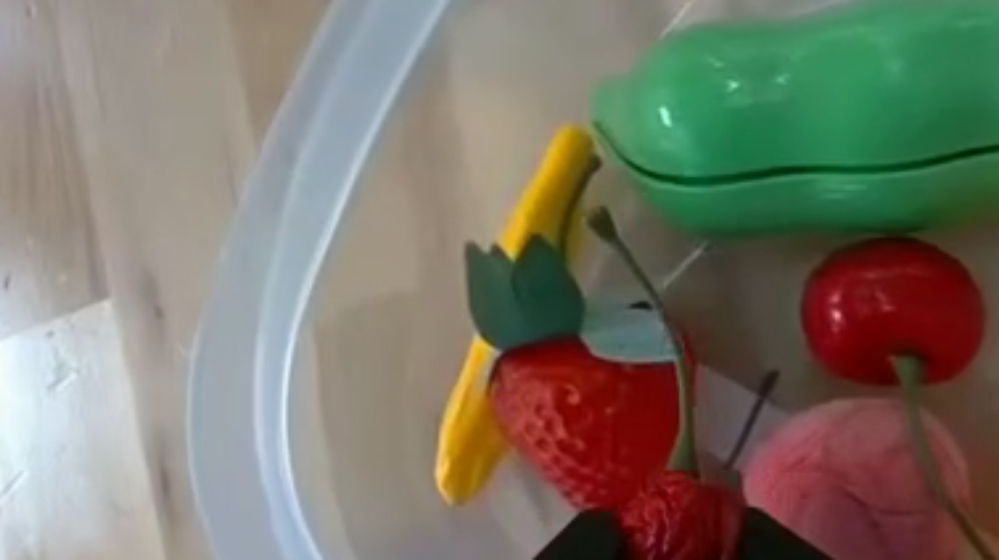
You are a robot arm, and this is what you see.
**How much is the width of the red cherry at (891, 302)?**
approx. 0.9 inches

